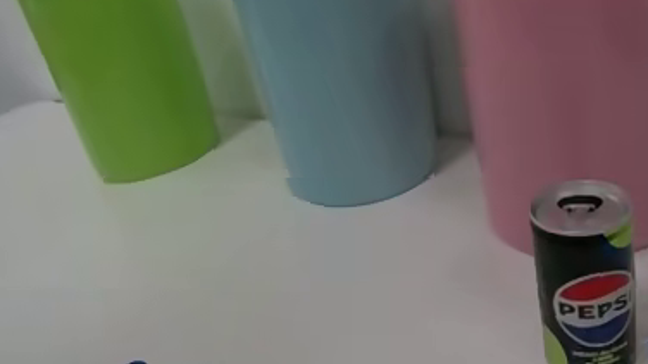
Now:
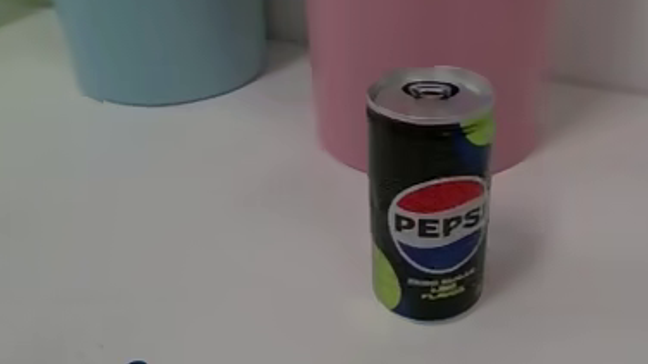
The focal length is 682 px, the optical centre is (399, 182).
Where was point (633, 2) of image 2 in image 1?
out of view
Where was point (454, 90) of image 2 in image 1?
[598, 202]
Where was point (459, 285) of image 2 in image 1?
[615, 355]
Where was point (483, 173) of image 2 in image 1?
[627, 267]
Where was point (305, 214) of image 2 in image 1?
[484, 295]
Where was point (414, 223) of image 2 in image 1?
[574, 308]
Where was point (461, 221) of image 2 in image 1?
[611, 306]
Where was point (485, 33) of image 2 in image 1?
[623, 140]
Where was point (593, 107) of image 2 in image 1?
out of view
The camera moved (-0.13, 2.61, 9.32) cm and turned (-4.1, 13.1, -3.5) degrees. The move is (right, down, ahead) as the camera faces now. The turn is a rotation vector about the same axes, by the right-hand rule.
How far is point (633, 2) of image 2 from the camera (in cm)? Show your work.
In image 1: out of view, so can't triangulate
Estimated depth ≈ 47.7 cm
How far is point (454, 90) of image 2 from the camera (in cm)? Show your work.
In image 1: (598, 202)
Lens distortion: small
Without the rotation = (598, 202) rotated by (4.1, -13.1, 3.5) degrees = (437, 160)
Parallax in y = 160 - 90 = 70 px
Pixels from centre = 160 - 182 = -22 px
Depth = (focal length · move down - pixels from centre · move ahead) / parallax = (682 · 2.61 - (-22) · 9.32) / 70 = (1780.02 - (-205.04)) / 70 = 1985.06 / 70 = 28.4 cm
